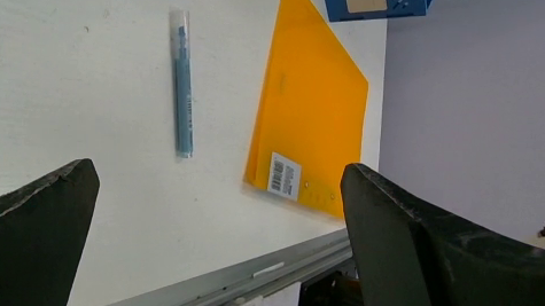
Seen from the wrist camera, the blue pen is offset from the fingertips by 3.7 cm left.
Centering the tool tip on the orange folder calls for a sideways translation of 10.2 cm right.
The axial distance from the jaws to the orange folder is 29.6 cm.
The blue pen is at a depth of 36.2 cm.
